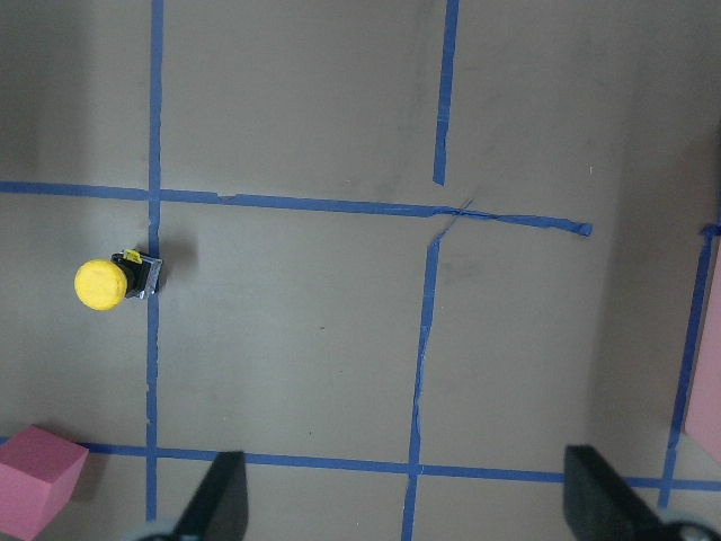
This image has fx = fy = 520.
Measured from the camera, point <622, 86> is 17.1 inches away.
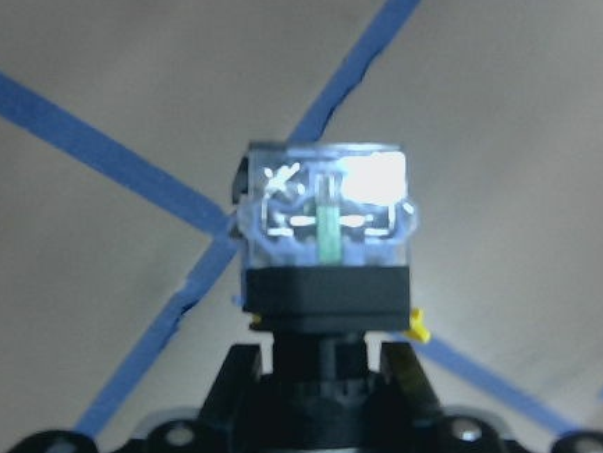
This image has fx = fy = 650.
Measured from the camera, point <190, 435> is 4.3 inches away.
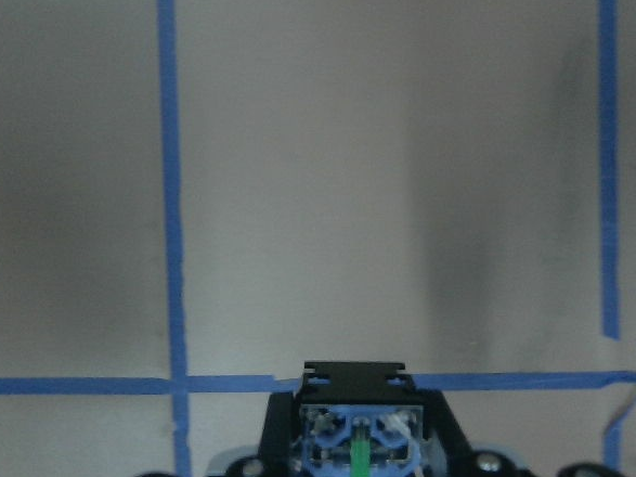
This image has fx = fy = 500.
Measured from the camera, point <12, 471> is 11.4 inches away.
